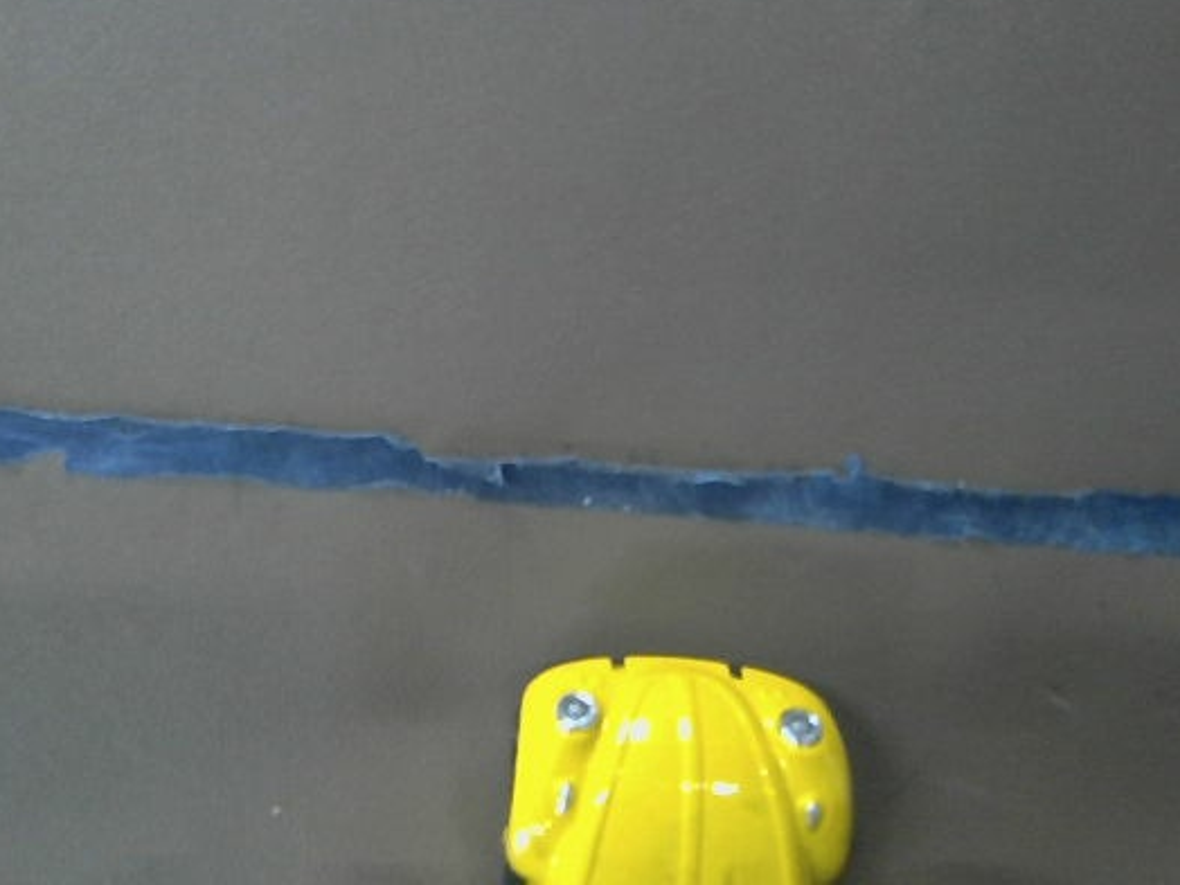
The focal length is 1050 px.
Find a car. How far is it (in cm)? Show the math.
Position in the image: (676, 771)
Opposite edges: (514, 770), (847, 770)
Apparent size = 847 - 514 = 333 px
True size ≈ 4.6 cm
Depth = focal length * true size / apparent size = 1050 * 4.6 / 333 = 14.5 cm
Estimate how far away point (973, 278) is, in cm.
16.0
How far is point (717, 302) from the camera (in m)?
0.161
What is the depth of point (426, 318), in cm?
16.2
